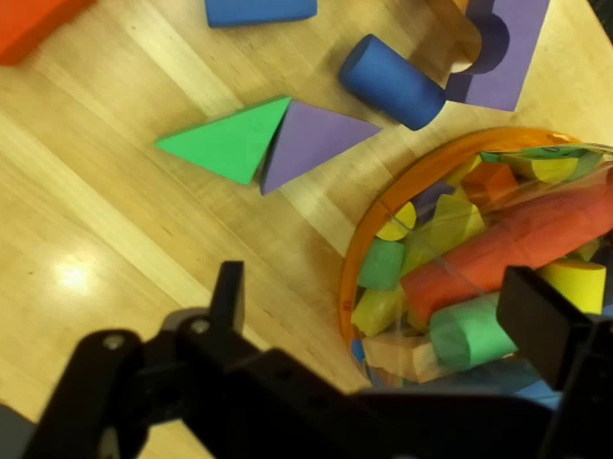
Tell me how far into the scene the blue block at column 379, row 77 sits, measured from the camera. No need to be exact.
The camera is 33 cm from the blue block at column 379, row 77.

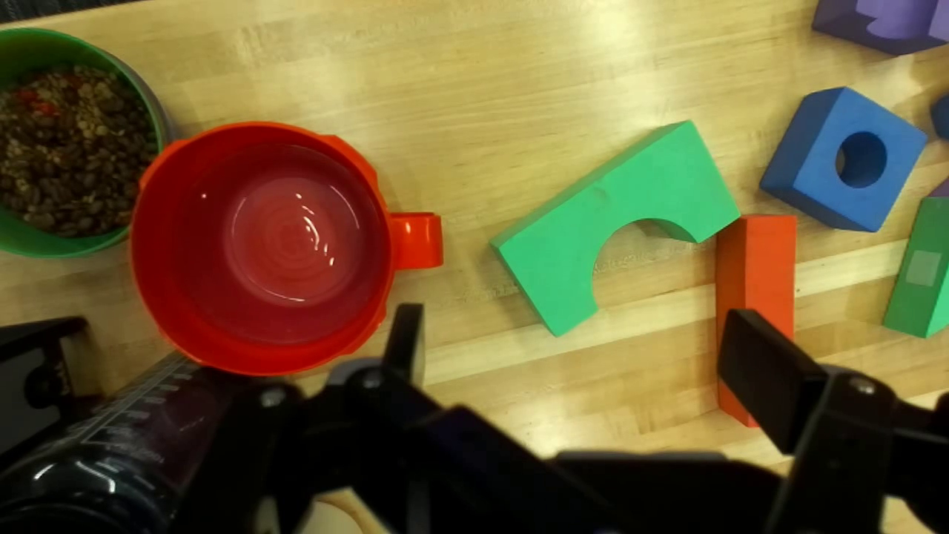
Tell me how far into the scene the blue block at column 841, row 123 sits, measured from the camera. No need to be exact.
The camera is 36 cm from the blue block at column 841, row 123.

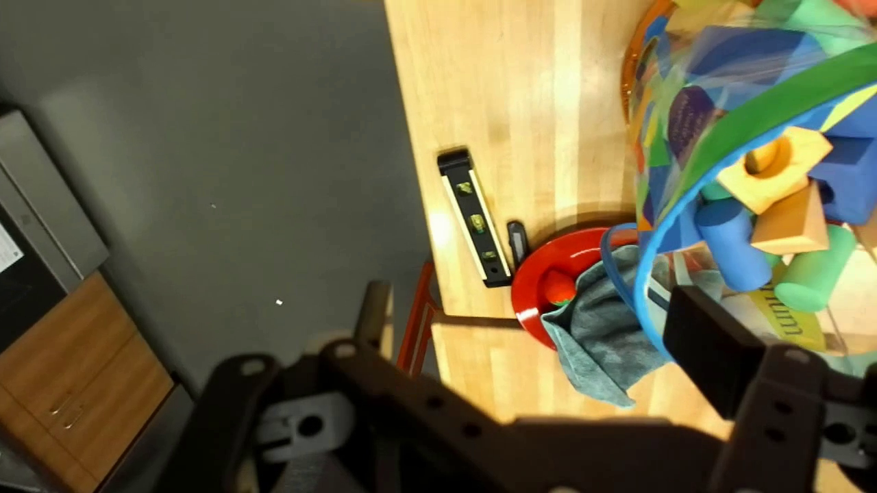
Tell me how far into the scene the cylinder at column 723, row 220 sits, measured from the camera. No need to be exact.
The camera is 42 cm from the cylinder at column 723, row 220.

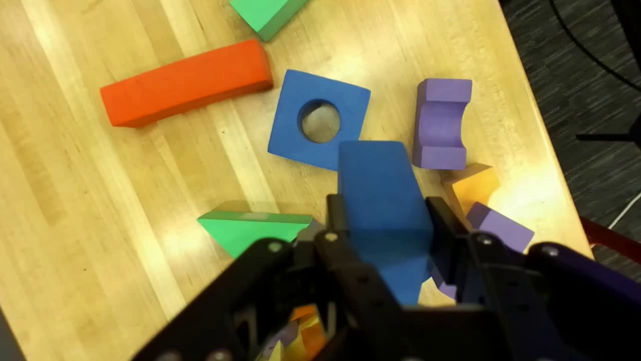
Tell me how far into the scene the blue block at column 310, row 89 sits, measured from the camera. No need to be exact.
The camera is 31 cm from the blue block at column 310, row 89.

